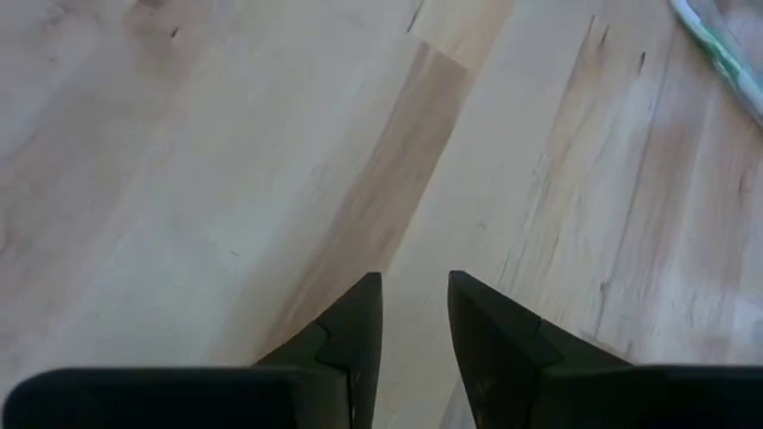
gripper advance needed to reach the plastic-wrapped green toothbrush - 14.6 centimetres
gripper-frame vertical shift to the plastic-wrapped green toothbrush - up 6.5 centimetres
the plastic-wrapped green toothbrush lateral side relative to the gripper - right
